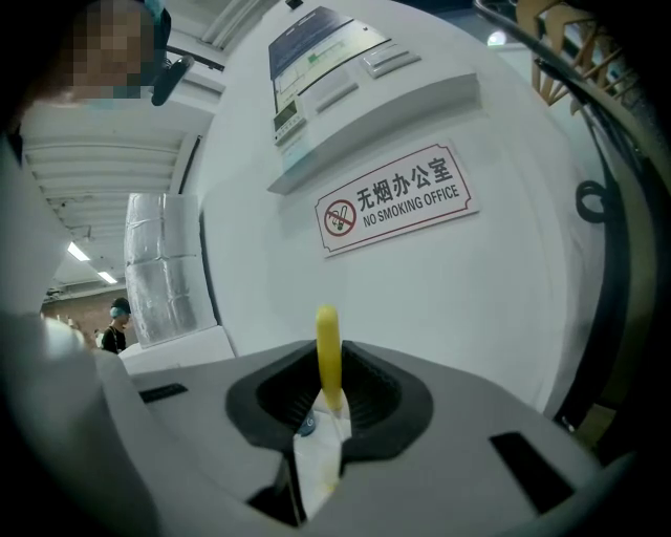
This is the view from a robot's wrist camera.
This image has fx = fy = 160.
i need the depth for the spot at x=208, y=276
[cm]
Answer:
66.1
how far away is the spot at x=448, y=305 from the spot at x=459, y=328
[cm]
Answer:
3.9
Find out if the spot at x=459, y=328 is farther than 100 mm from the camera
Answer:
Yes
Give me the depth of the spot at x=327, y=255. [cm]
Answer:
29.1
